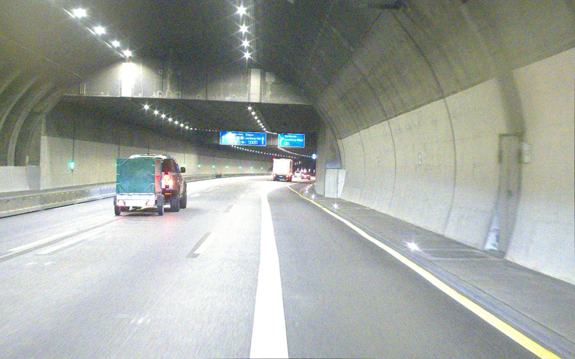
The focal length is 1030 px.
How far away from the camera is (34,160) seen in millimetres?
55055

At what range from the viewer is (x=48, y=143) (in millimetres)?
55782

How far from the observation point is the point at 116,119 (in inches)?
3034

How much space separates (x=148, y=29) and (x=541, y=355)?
4111 cm

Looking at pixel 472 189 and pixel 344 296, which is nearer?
pixel 344 296

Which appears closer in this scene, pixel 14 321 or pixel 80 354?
pixel 80 354

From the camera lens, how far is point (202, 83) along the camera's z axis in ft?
183

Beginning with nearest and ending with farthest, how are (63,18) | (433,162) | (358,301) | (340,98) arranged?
(358,301), (433,162), (63,18), (340,98)

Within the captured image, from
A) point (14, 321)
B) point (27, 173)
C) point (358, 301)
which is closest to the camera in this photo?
point (14, 321)

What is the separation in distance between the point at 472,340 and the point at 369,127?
31.7 m

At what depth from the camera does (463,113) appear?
21.5 meters

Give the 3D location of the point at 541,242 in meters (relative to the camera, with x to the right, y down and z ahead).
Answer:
(3.78, 0.98, 15.18)

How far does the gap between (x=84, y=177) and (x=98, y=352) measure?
58508 mm

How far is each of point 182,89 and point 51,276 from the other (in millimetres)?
42144

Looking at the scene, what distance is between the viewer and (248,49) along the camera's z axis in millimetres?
52026

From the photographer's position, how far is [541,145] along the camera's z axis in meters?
15.6

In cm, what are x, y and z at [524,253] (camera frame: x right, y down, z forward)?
(373, 120, 1601)

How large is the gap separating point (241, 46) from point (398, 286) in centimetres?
3980

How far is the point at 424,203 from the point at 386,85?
4.56m

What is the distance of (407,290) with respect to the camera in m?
13.5

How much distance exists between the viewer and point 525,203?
16.5 m

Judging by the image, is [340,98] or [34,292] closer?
[34,292]

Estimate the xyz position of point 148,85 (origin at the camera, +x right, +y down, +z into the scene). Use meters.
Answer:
(-7.44, -4.89, 55.83)
